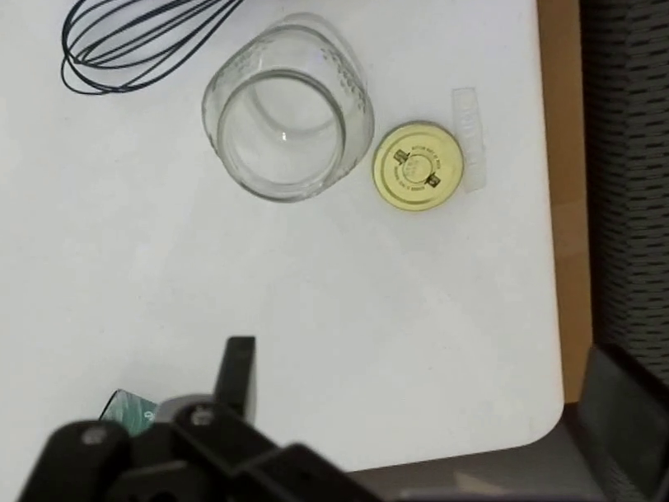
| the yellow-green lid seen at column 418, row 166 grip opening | 7 cm |
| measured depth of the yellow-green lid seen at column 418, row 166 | 45 cm |
